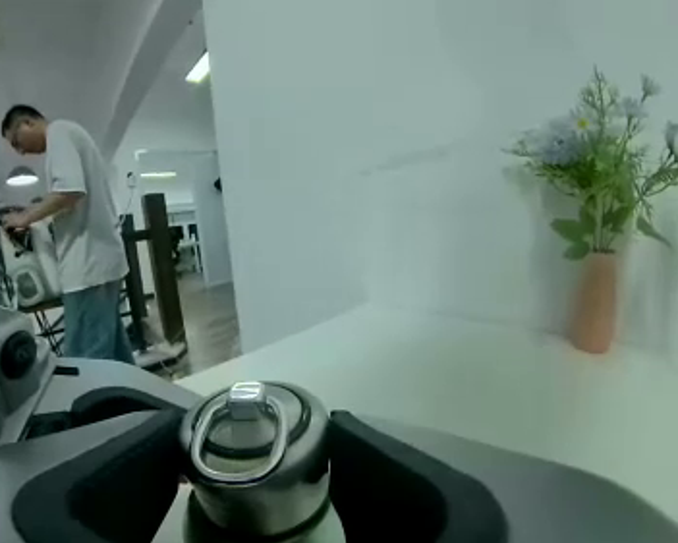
Please report the distance between the lens and the person at (74, 232).
0.840 metres
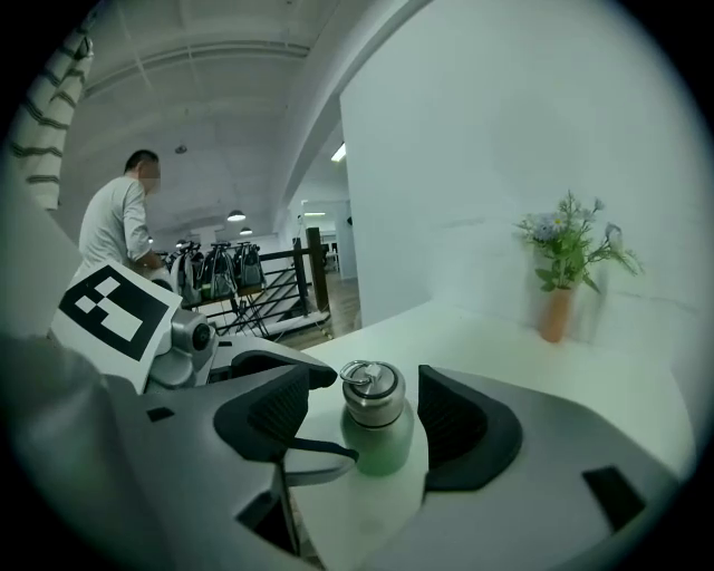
Please report the distance between the lens and pixel (463, 207).
0.448 metres
